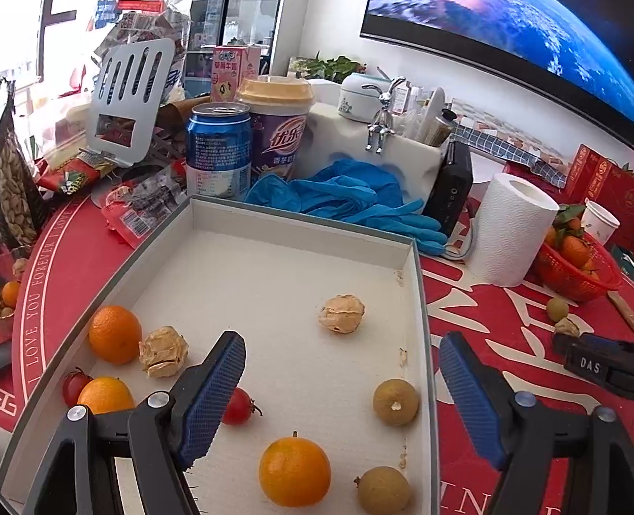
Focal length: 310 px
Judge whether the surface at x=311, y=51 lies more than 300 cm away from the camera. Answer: No
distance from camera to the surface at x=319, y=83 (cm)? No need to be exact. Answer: Estimated at 35 cm.
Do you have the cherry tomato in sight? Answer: Yes
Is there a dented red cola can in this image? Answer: No
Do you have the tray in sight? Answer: Yes
